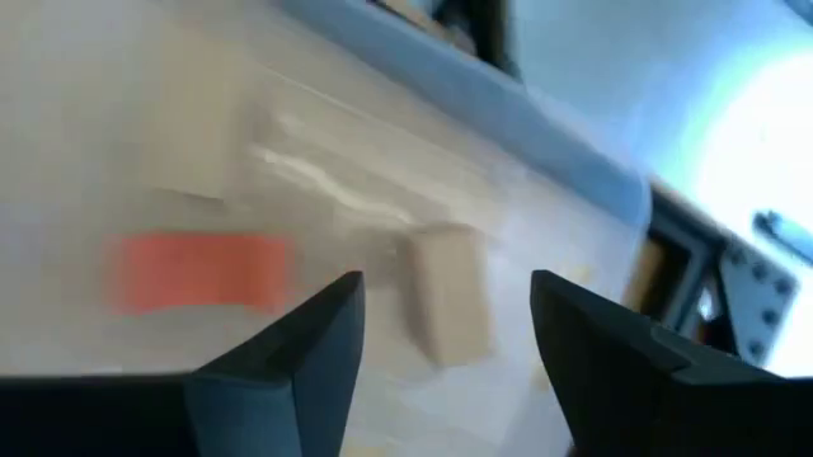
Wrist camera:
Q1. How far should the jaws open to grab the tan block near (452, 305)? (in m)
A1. Roughly 0.034 meters

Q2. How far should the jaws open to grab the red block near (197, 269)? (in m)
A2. Roughly 0.030 meters

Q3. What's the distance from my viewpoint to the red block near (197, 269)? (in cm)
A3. Roughly 16.9 centimeters

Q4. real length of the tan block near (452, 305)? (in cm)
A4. Roughly 6.4 centimeters

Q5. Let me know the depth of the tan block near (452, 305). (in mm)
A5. Roughly 191 millimeters

